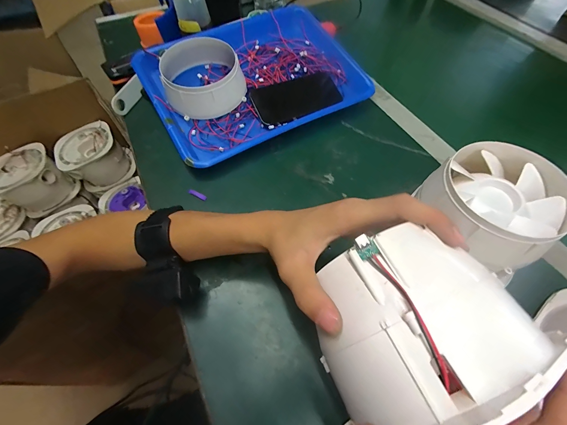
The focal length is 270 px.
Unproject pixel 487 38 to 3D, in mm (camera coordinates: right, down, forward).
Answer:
(609, -520, 806)

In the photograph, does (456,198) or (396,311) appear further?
(456,198)

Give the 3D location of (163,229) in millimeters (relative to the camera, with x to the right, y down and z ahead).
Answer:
(-119, 17, 266)

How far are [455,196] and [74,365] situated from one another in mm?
787

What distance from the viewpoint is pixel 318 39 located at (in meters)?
0.499

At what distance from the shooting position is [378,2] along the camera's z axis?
2.655 feet

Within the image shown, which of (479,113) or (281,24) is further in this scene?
(479,113)

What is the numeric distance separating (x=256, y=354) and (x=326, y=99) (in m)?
0.404

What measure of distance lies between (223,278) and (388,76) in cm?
99.0

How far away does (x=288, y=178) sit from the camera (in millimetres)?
398

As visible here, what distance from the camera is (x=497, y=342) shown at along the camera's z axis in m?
0.134

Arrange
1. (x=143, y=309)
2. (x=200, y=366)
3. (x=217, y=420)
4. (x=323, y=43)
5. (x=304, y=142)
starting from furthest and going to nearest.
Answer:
(x=143, y=309) → (x=323, y=43) → (x=304, y=142) → (x=200, y=366) → (x=217, y=420)

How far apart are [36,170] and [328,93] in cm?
64.7

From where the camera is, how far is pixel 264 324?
280 mm

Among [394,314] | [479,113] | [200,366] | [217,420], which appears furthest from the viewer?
[479,113]

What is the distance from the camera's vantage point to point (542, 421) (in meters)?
0.141

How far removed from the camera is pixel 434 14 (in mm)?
812

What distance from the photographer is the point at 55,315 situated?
466 millimetres

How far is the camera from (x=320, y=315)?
0.545 ft

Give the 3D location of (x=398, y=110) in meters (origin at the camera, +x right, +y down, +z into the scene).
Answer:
(0.192, -0.170, 0.451)

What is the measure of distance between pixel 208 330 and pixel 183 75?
1.286 ft

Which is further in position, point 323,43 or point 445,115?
point 445,115

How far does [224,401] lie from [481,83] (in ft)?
3.686
